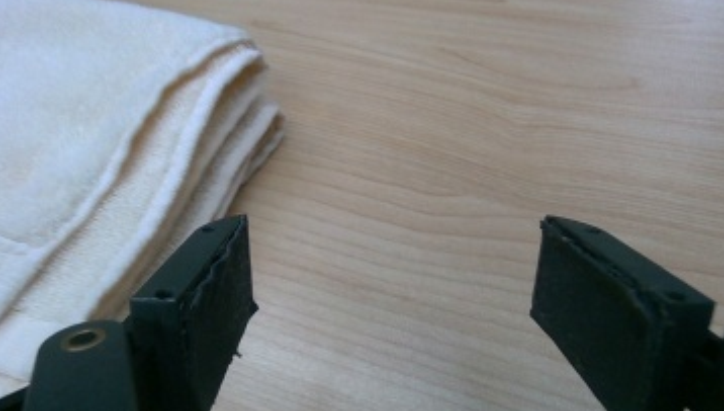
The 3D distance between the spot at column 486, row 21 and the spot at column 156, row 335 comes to 245 millimetres.
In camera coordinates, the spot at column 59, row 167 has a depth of 144 millimetres.
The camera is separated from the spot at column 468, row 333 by 143 millimetres.
